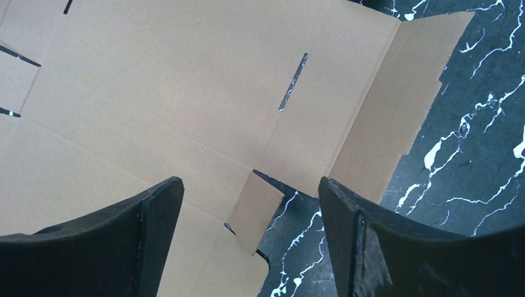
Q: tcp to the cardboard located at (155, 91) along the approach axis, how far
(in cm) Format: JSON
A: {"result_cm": 13.7}
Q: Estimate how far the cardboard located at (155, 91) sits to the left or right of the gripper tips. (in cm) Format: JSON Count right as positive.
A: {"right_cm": -9.8}
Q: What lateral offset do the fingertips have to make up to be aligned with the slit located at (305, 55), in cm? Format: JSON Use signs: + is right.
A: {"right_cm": 5.0}
